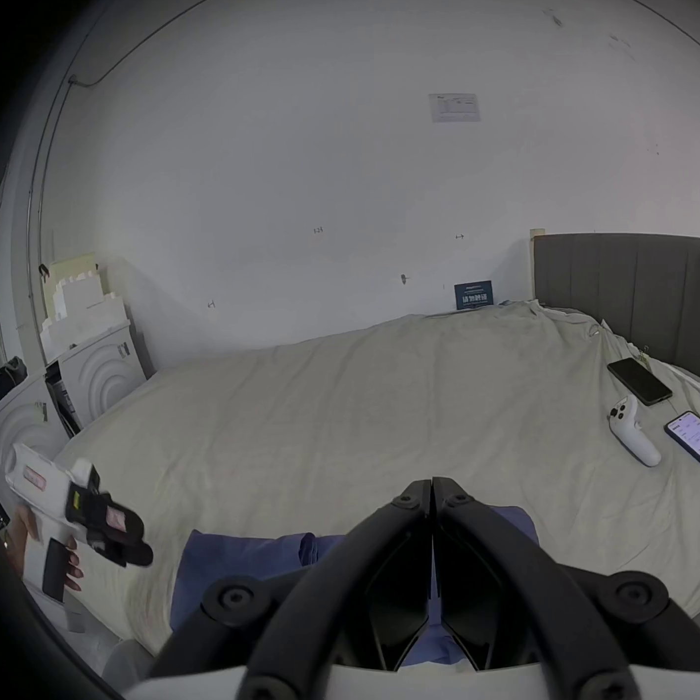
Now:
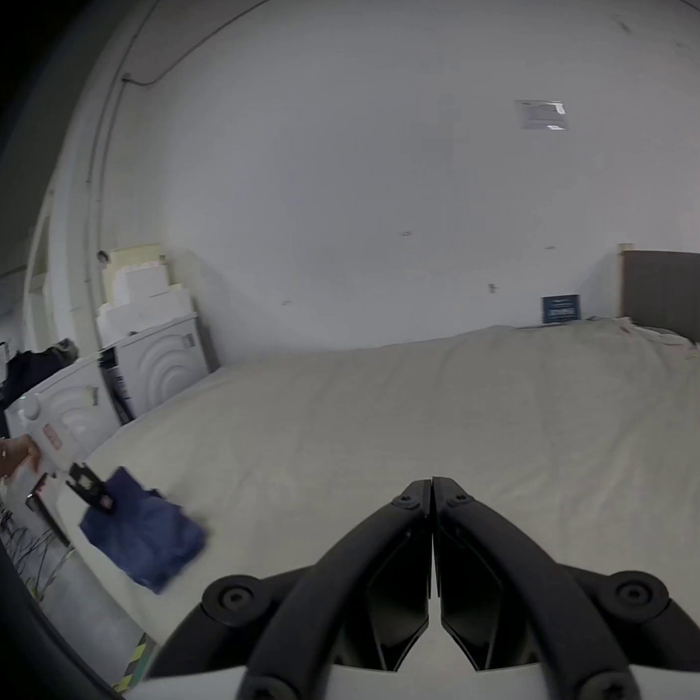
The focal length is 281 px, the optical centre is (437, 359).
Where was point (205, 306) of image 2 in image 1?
[137, 314]
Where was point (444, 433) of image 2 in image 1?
[335, 418]
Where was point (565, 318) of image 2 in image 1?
[478, 304]
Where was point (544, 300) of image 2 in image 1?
[457, 288]
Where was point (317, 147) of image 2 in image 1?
[239, 148]
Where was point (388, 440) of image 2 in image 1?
[286, 427]
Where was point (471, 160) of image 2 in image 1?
[383, 154]
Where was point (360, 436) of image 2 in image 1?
[264, 426]
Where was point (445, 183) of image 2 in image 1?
[357, 179]
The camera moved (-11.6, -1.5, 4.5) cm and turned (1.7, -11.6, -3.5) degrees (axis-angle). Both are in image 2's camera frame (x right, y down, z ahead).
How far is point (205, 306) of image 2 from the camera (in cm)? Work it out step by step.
In image 1: (137, 314)
Lens distortion: too large to triangulate
Depth by eye ≈ 127.6 cm
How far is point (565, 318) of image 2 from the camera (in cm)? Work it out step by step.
In image 1: (478, 304)
Lens distortion: too large to triangulate
Depth by eye ≈ 118.3 cm
